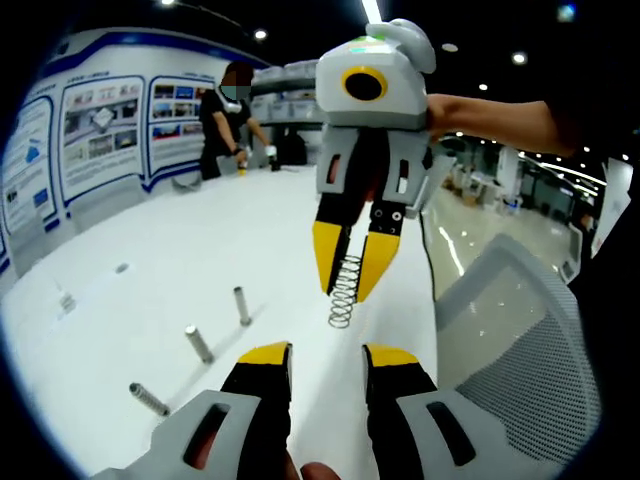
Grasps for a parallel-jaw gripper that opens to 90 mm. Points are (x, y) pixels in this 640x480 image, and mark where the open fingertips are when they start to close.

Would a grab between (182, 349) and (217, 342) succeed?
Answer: Yes

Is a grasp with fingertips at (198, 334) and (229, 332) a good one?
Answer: No

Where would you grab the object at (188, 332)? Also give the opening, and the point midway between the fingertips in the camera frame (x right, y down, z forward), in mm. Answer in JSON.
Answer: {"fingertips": [[181, 350], [219, 342]], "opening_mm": 48, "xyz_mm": [-132, 109, 180]}

